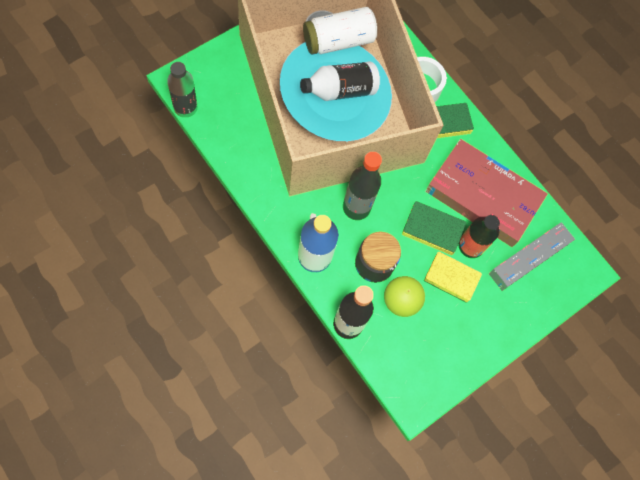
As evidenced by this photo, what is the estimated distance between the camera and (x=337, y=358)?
2.161 m

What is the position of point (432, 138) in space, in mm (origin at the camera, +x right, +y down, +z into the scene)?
(222, -200, 1444)

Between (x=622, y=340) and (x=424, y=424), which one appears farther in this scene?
(x=622, y=340)

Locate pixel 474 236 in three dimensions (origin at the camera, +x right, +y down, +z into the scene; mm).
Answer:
(297, -7, 1406)

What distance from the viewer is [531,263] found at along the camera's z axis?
146.2 centimetres

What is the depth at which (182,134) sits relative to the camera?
7.726ft

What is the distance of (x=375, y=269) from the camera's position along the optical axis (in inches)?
54.58

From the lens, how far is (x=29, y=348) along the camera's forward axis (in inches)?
82.70

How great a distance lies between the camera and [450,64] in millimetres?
2519

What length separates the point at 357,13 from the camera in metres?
1.478

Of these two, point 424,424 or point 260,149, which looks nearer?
point 424,424

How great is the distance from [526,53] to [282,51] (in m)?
1.261

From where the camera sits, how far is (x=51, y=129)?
7.628ft

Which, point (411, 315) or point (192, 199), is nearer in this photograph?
point (411, 315)

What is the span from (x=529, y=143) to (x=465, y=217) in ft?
3.410

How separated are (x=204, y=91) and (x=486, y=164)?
0.619m

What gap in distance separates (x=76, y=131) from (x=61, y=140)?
54 mm
